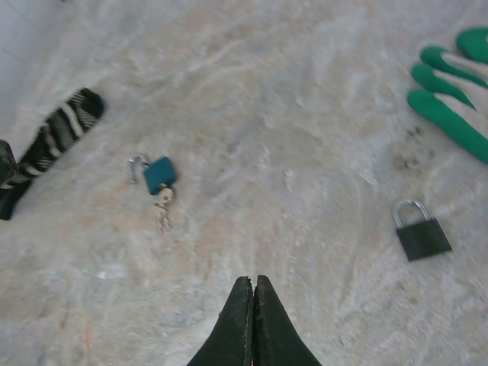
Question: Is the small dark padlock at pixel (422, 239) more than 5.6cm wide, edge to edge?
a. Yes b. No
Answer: b.

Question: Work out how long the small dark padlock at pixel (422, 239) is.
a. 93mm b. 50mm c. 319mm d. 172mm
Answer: b.

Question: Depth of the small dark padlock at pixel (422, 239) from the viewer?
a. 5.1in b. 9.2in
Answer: b.

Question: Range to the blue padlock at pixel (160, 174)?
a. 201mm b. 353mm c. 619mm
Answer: b.

